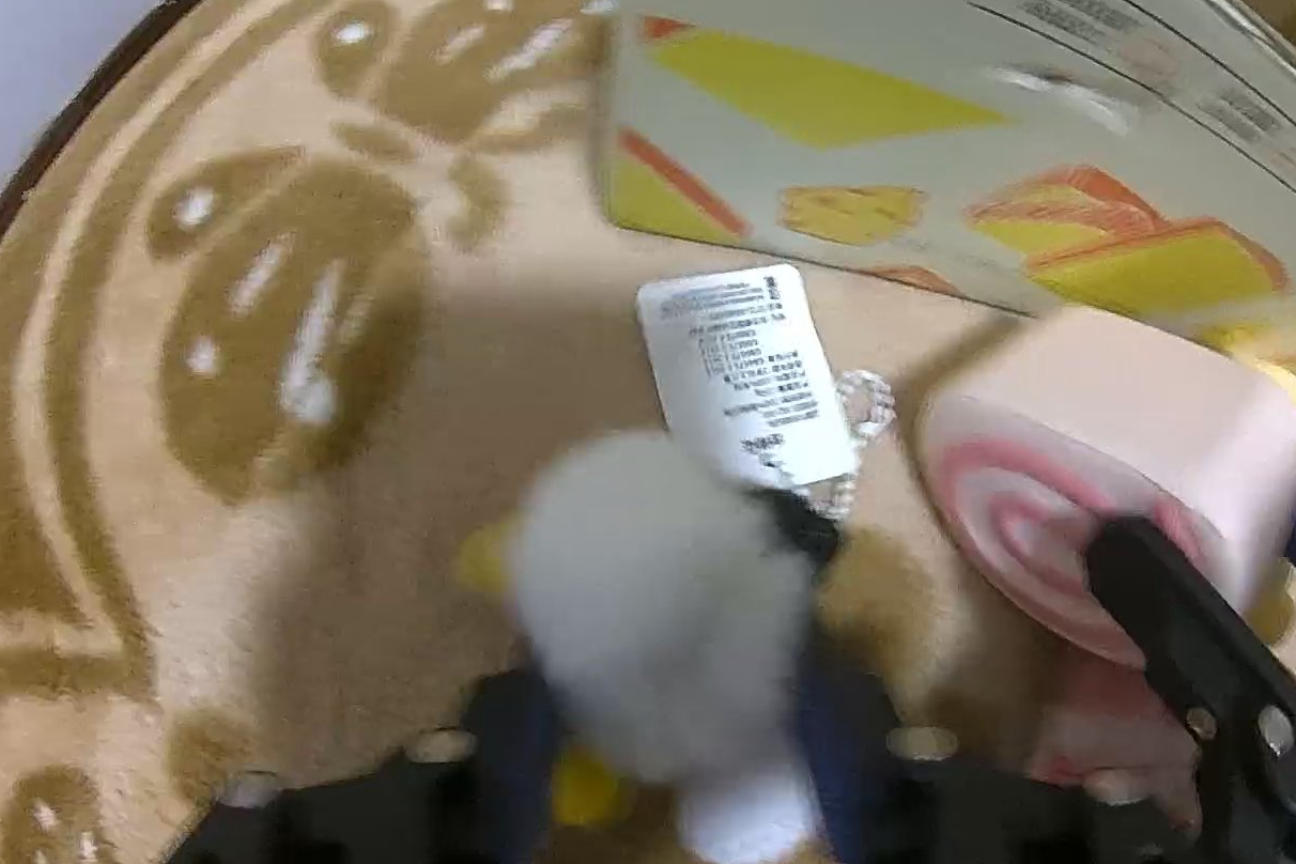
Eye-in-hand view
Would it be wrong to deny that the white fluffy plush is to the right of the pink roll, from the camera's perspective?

no

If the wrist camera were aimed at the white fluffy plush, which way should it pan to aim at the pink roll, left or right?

right

